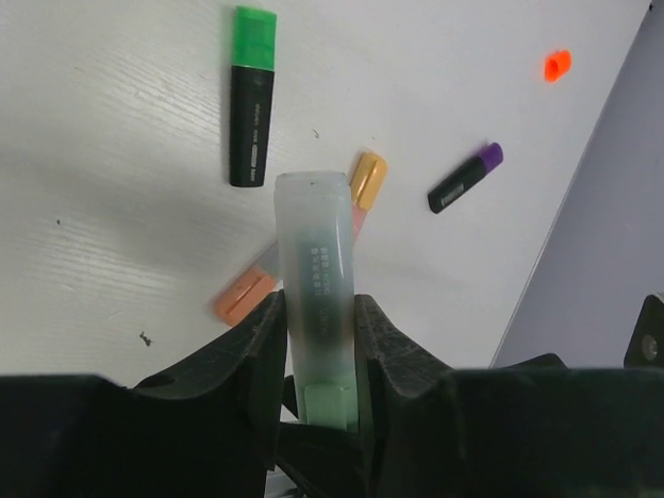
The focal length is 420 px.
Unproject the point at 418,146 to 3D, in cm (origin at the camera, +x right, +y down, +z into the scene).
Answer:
(7.8, -9.2, 37.4)

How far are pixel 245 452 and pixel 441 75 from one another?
0.361 metres

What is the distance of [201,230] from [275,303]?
159 millimetres

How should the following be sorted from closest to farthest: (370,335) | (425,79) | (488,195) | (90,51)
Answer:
(370,335), (90,51), (425,79), (488,195)

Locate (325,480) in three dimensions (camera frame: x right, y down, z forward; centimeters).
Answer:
(-0.3, 8.7, 15.4)

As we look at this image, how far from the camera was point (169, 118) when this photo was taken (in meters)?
0.238

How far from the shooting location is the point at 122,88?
0.720 ft

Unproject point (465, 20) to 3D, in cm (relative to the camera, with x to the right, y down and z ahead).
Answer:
(11.6, -19.9, 36.2)

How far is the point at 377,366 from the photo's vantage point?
8.1 cm

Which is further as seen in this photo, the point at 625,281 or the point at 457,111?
the point at 625,281

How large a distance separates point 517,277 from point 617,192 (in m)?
0.210

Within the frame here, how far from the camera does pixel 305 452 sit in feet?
0.491

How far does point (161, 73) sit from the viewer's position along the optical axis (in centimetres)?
22.8

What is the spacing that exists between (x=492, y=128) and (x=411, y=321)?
0.223 m

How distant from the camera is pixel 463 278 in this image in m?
0.493

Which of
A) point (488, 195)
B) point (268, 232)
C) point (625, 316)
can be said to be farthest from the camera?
point (625, 316)

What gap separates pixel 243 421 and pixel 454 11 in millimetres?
378

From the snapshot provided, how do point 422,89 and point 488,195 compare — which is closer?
point 422,89

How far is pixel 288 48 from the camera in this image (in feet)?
0.884

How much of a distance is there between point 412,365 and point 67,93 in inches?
8.48

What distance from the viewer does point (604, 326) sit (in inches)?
23.38

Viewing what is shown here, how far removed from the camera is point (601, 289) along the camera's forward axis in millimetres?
606

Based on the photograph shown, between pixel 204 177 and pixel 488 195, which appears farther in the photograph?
pixel 488 195
